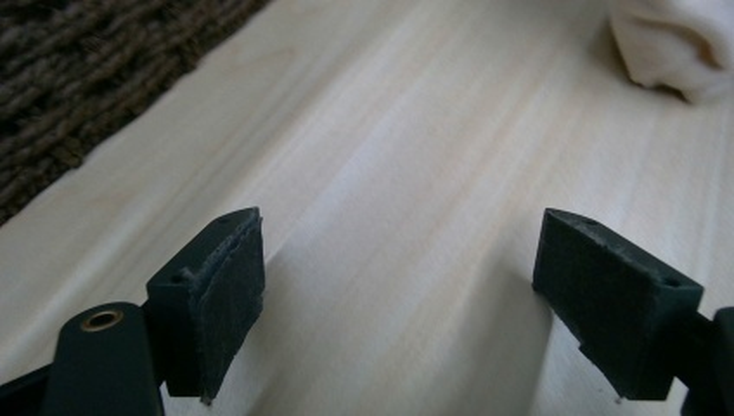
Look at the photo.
Operator: Say which is nearer to the lens: the sock at [669, 42] or the spot at pixel [554, 266].
Robot: Of the sock at [669, 42] and the spot at pixel [554, 266], the camera is closer to the spot at pixel [554, 266].
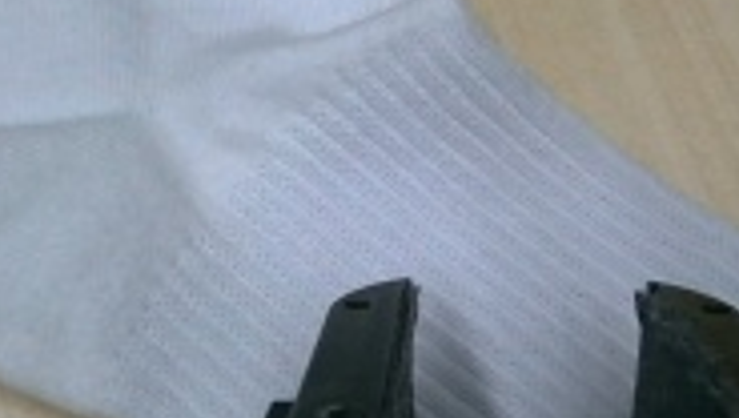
Operator: Say which is nearer to the lens: the spot at pixel [612, 243] or the spot at pixel [724, 403].
Robot: Of the spot at pixel [612, 243] and the spot at pixel [724, 403], the camera is closer to the spot at pixel [724, 403].
